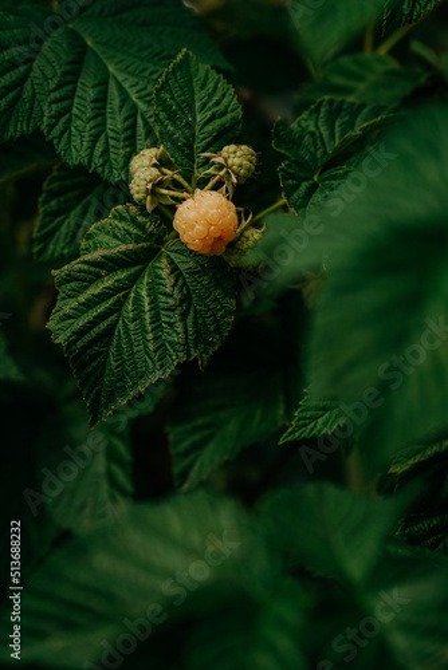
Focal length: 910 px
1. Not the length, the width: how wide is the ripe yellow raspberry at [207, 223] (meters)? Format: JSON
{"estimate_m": 0.019}
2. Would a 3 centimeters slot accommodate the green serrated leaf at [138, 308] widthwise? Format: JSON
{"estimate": false}
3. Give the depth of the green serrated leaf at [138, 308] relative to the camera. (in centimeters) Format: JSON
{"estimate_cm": 27.8}
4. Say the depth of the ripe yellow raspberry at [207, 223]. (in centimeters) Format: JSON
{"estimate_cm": 25.8}
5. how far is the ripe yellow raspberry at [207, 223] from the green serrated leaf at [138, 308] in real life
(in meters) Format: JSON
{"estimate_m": 0.038}
